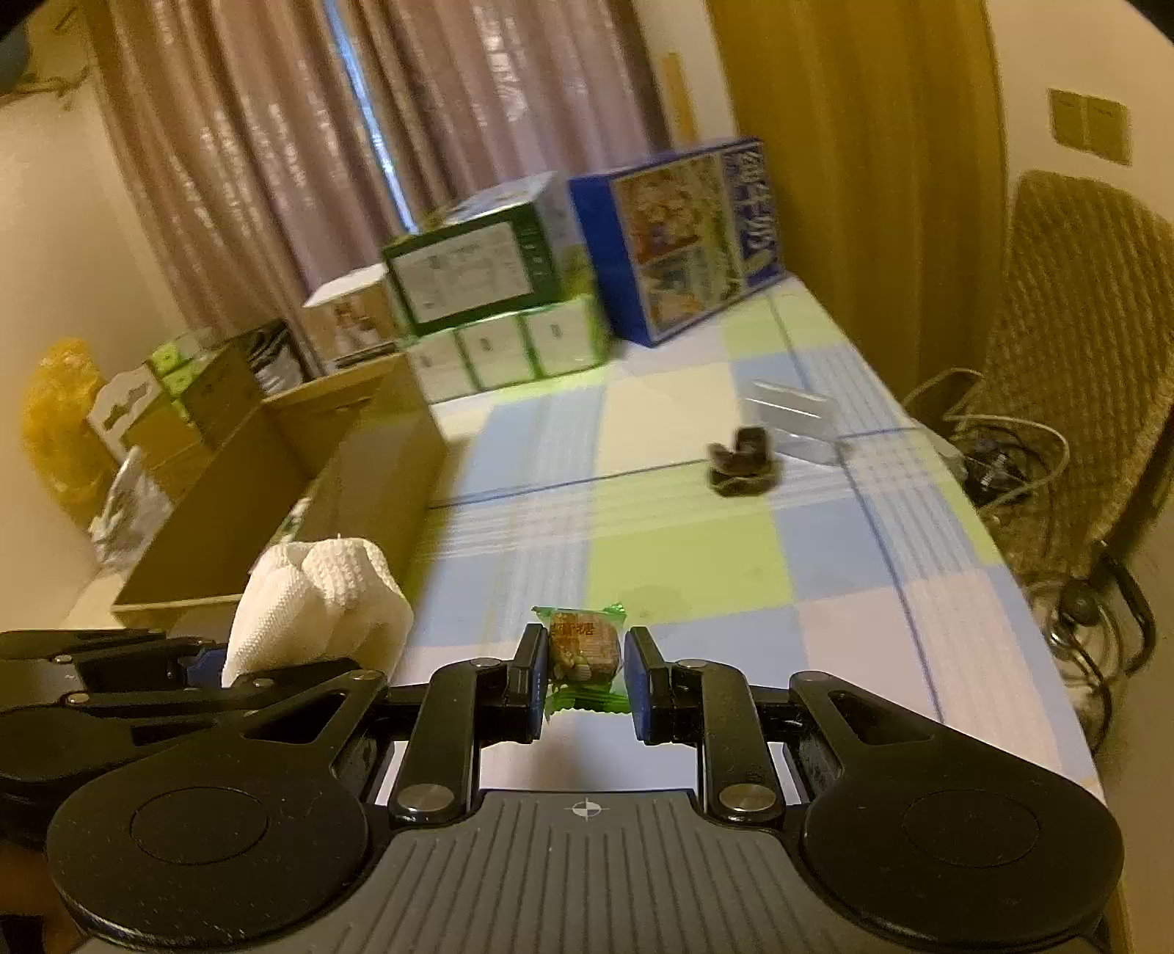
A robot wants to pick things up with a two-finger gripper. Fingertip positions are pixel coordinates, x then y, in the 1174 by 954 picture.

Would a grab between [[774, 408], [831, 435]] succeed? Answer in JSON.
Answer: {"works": false, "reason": "finger_hits_object"}

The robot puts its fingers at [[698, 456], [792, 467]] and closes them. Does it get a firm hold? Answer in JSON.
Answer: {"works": true}

